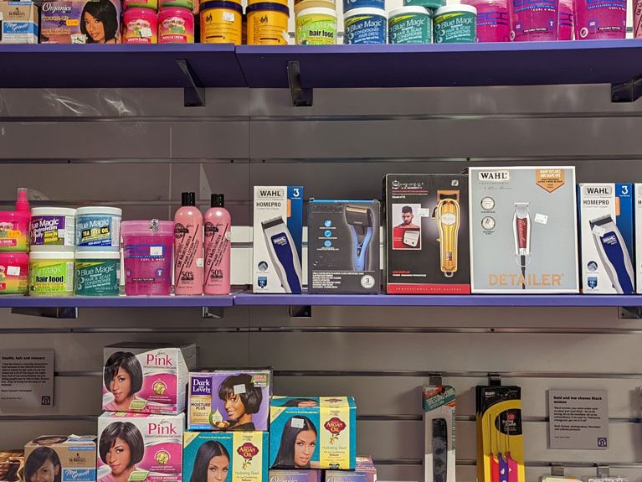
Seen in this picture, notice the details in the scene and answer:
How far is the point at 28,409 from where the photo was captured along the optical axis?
230cm

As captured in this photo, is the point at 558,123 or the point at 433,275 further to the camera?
the point at 558,123

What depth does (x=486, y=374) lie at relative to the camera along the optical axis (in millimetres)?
2359

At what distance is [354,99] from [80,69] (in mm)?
926

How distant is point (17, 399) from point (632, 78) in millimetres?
2362

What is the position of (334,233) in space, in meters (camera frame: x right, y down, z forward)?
(0.04, -0.02, 2.03)

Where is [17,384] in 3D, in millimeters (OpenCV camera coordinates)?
(-1054, 496, 2304)

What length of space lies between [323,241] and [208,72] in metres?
0.70

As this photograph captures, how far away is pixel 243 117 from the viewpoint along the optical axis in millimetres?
2398

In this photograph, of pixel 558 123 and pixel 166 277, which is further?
pixel 558 123

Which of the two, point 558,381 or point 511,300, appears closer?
point 511,300

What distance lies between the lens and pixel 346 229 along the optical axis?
2.03 metres

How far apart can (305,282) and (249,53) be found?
0.70 metres

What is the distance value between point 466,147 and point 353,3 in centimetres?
66

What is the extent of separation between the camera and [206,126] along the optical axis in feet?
7.86

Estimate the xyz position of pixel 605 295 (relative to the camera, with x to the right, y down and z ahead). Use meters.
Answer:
(0.82, 0.16, 2.01)

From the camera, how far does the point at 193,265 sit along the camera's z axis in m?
2.00

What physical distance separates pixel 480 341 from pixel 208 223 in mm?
1032

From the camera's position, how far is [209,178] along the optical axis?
2.38m

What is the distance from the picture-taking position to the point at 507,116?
2.42m

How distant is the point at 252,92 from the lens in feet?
7.90
